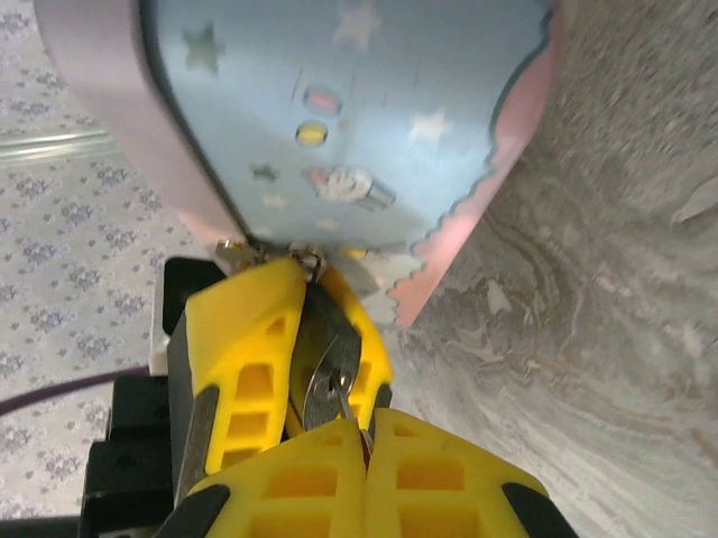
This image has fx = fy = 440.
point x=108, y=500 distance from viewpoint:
5.2 inches.
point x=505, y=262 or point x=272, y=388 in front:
Point x=272, y=388.
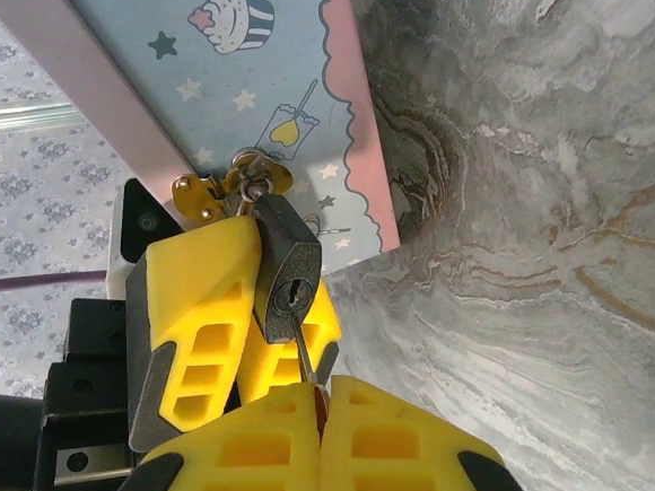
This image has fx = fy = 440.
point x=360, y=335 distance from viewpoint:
12.7 inches.
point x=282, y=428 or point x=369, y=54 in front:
Point x=282, y=428.
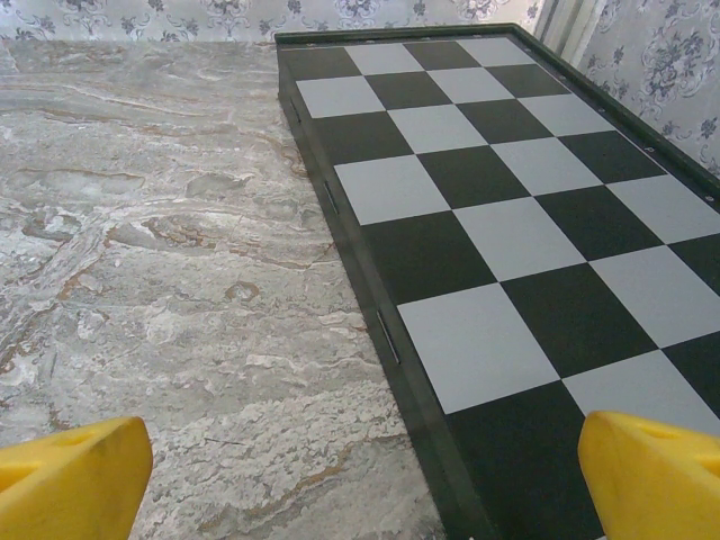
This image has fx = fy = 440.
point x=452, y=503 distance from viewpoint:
5.0 inches.
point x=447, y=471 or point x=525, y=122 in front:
Point x=447, y=471.
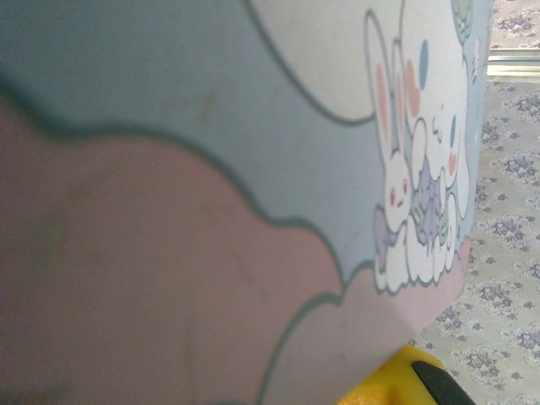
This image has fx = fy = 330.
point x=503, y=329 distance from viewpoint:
21.7 inches.
